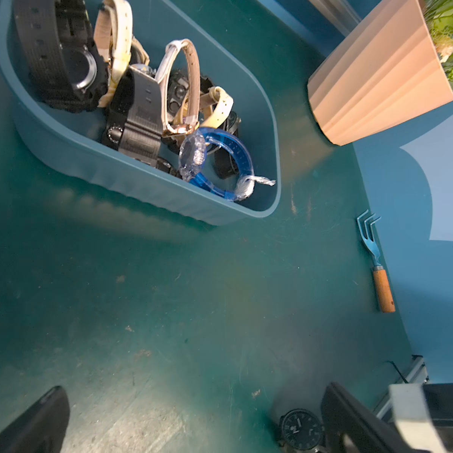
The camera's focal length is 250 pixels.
end effector approach offset of the storage box at (131, 176) (metres):
0.12
the watch at (301, 429) target offset from the fingertips (metres; use signs: + is right and down and forward):
0.11, 0.19, 0.09
L/R of the storage box at (131, 176) w.r.t. gripper:
left
